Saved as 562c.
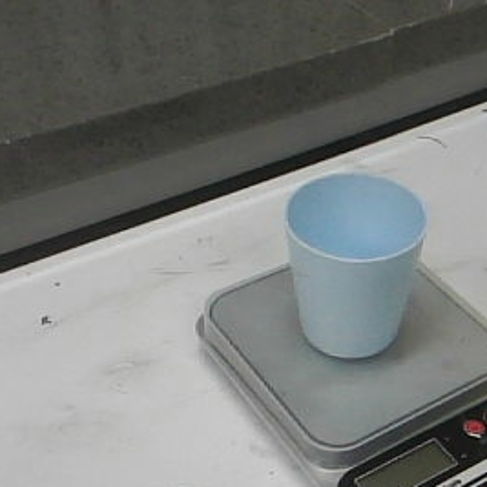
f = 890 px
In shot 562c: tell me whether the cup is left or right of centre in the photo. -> Right
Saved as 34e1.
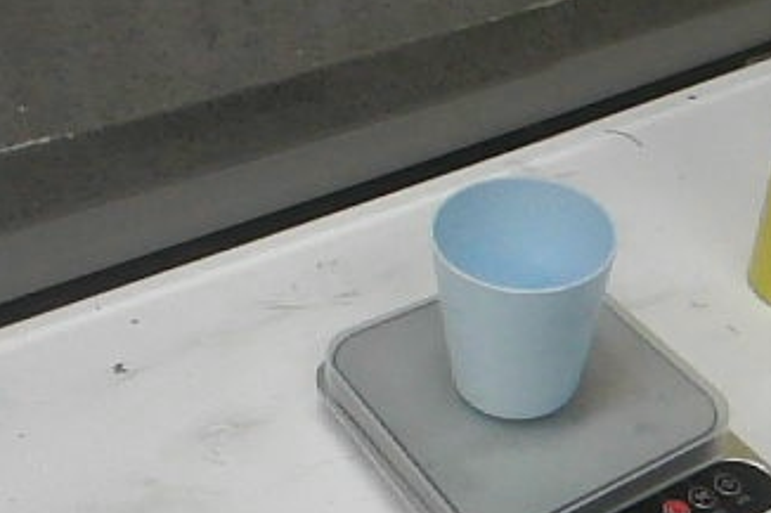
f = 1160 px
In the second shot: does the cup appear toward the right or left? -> Right
